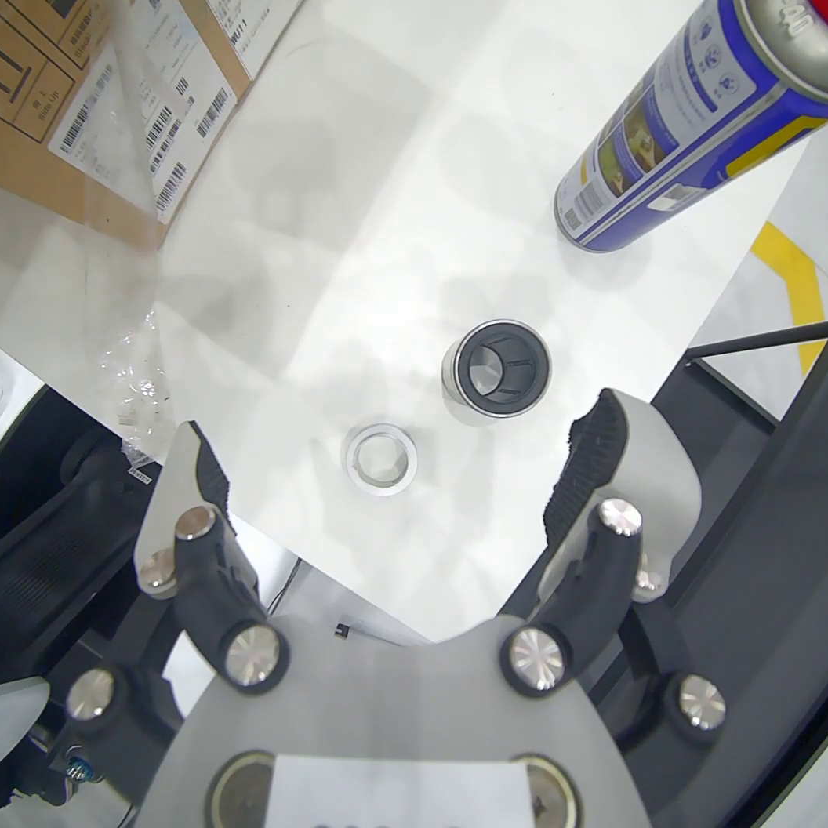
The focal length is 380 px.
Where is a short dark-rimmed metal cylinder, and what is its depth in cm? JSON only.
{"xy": [498, 369], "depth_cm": 25.8}
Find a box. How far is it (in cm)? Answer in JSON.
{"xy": [24, 87], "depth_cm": 11.7}
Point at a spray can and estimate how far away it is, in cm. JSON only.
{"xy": [753, 76], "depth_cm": 10.4}
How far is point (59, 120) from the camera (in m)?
0.14
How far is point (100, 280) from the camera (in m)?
0.26
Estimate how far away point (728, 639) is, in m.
0.47
